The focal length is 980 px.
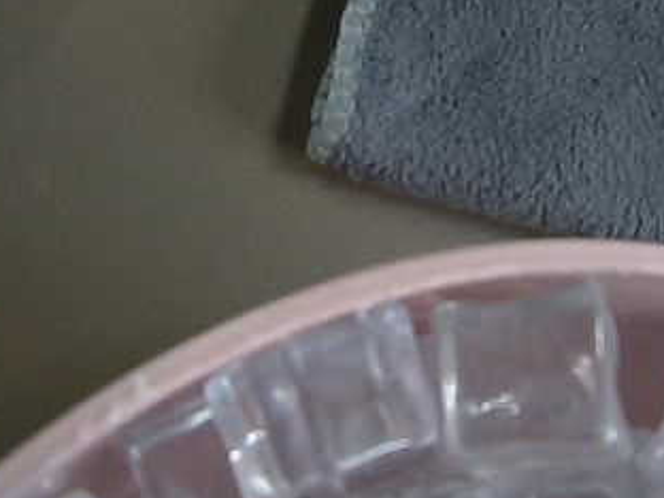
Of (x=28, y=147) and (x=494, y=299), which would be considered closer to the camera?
(x=494, y=299)

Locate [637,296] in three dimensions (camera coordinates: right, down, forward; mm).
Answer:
(48, 8, 152)

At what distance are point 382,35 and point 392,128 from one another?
2.0cm

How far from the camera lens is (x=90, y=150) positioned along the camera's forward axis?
0.20 metres

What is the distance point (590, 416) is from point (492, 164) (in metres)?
0.07

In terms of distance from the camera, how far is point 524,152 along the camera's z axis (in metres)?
0.21

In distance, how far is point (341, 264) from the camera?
21.0 centimetres

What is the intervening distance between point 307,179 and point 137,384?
80mm

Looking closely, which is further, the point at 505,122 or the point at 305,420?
the point at 505,122

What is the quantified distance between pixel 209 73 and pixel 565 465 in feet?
0.35

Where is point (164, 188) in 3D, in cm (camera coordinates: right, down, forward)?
(-3.4, -1.2, 20.3)

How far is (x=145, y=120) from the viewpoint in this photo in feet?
0.66

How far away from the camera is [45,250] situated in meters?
0.20

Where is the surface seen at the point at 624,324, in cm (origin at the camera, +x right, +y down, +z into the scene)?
(4.6, 1.2, 15.4)

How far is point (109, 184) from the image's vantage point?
20.1cm

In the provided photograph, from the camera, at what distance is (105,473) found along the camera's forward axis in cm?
14.0

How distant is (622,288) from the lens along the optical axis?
152 mm

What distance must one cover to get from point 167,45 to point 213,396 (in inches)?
3.47

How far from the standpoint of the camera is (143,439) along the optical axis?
14.1 centimetres
